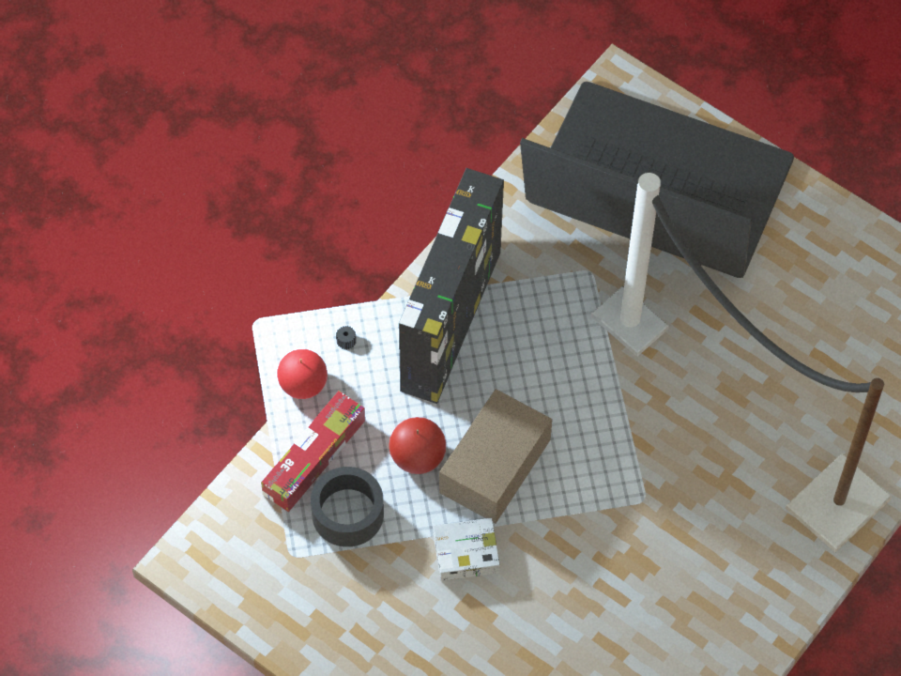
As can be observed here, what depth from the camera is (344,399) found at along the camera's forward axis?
3566mm

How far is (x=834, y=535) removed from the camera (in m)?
3.498

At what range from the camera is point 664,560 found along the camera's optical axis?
11.466 ft

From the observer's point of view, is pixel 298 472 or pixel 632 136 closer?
pixel 298 472

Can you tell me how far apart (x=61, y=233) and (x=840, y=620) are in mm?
1512

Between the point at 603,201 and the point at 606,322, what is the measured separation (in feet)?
0.575

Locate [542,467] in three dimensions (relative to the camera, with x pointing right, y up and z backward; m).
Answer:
(0.130, -0.182, -3.563)

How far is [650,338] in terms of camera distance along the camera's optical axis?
3.648 meters

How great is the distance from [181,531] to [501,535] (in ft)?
1.460

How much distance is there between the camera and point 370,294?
4.407 metres

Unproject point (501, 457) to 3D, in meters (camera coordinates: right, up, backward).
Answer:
(0.071, -0.166, -3.494)

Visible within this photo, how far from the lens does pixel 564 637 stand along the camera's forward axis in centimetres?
343.8

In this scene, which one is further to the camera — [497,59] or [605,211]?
[497,59]

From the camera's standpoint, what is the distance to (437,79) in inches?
182.26

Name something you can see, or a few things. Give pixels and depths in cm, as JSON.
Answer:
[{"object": "box", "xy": [495, 455], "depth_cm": 349.5}]

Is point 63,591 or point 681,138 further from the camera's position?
point 63,591

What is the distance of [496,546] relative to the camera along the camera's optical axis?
3472 millimetres

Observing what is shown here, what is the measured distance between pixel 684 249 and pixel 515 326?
375mm
